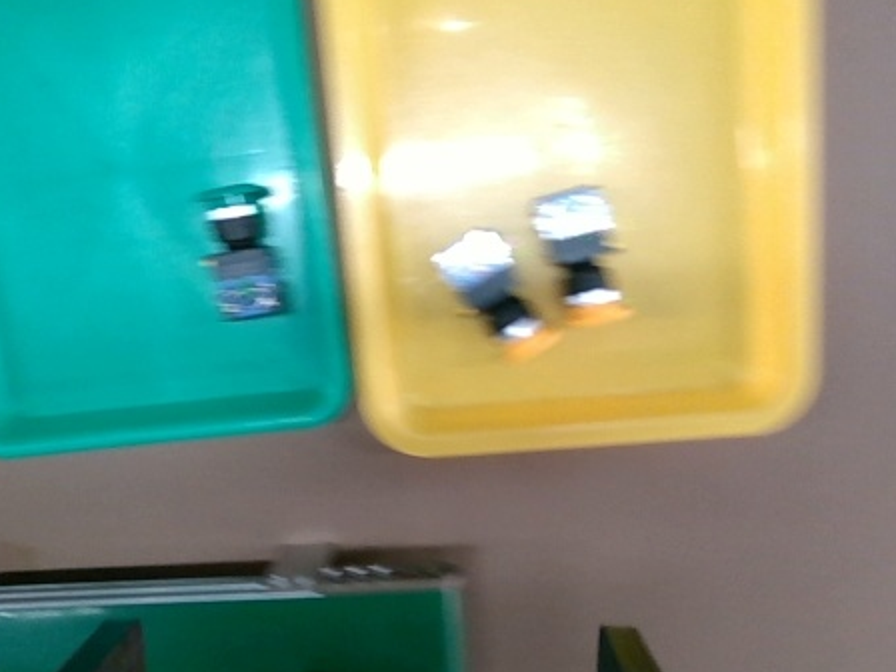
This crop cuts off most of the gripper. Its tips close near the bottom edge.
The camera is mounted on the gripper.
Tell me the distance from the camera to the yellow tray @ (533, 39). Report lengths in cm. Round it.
Around 45 cm
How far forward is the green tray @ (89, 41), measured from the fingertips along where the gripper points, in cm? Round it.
Around 32 cm
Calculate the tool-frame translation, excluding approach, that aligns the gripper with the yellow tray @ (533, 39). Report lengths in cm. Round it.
Right: 7 cm, up: 21 cm
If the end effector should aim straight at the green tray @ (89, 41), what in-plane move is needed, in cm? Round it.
Left: 19 cm, up: 22 cm
